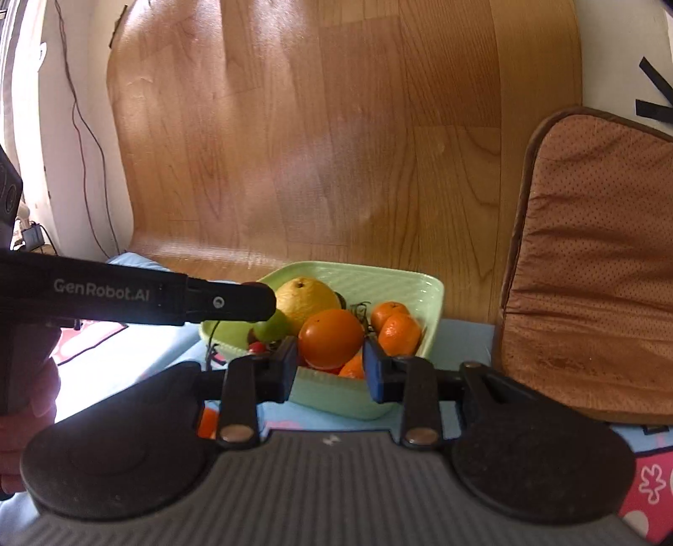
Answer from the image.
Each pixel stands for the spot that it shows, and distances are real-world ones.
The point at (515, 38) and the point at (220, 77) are 362 mm apart.
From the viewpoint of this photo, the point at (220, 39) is 325 mm away.
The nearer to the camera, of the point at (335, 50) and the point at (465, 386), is the point at (465, 386).
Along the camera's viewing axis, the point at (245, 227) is 452 mm out.
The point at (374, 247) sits 374 mm from the camera.
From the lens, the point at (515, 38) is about 186 mm away.
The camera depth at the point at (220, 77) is 354 mm.
